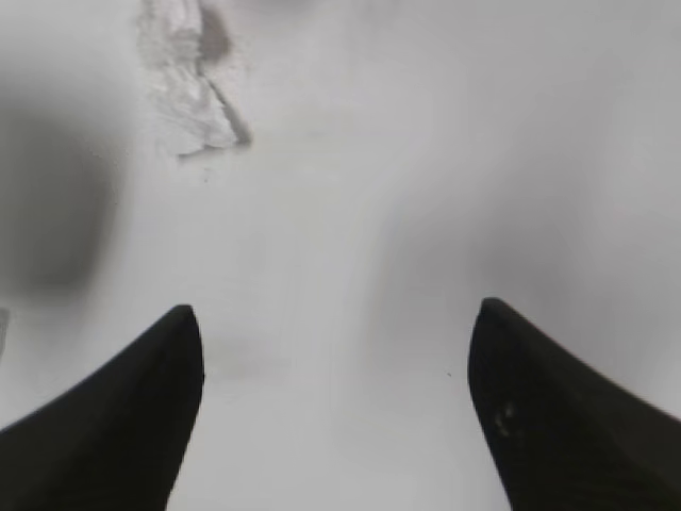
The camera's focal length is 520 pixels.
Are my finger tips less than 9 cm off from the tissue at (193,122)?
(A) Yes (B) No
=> (B)
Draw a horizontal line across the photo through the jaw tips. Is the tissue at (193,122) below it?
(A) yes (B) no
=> (B)
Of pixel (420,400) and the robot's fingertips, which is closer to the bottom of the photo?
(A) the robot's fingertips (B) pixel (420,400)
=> (B)
